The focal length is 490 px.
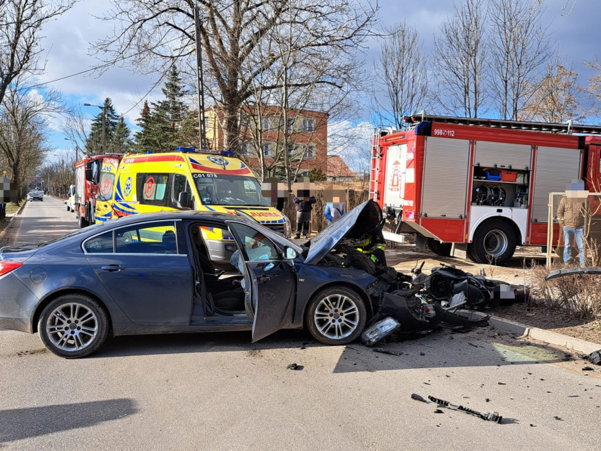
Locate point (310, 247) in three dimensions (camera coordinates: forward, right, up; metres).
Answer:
(5.86, 0.13, -0.26)

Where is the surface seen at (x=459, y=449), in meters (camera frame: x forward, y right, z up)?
(3.31, 1.07, -1.51)

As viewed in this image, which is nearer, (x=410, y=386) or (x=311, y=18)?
(x=410, y=386)

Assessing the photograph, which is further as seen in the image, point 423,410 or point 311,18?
point 311,18

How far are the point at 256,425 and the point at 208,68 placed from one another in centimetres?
1764

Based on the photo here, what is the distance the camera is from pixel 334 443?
338 cm

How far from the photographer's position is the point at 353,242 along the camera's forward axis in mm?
6704

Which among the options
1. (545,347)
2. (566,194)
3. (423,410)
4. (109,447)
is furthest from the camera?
(566,194)

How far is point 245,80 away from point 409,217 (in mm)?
9126

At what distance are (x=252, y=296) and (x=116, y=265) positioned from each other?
1.47 metres

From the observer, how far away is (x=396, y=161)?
40.3ft

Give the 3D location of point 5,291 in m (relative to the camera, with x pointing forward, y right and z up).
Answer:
(5.01, -3.00, -0.67)

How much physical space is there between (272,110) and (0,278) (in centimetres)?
1488

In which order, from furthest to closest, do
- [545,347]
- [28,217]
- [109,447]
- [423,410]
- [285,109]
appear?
1. [28,217]
2. [285,109]
3. [545,347]
4. [423,410]
5. [109,447]

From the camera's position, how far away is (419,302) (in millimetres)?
5944

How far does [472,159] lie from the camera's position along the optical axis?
11458mm

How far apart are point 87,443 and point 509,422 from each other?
3.07 m

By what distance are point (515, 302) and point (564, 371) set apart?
2325 mm

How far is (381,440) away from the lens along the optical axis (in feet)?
11.3

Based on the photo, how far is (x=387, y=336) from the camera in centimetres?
555

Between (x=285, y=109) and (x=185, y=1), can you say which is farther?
(x=185, y=1)

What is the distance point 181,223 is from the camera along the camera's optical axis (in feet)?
17.9

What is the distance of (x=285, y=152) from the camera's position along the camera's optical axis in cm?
1761
